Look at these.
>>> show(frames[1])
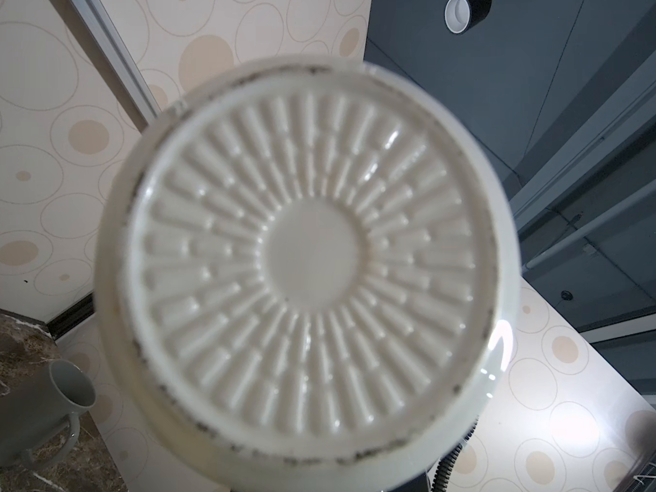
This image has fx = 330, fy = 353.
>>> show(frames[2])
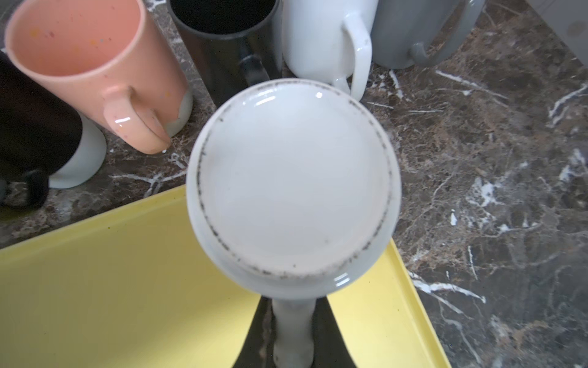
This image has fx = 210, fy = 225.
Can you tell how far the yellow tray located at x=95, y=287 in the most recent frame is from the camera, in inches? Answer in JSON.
{"result_in": 7.0}
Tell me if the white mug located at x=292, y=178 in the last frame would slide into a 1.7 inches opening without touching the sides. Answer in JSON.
{"result": false}
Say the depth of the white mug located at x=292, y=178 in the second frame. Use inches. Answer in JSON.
{"result_in": 3.0}
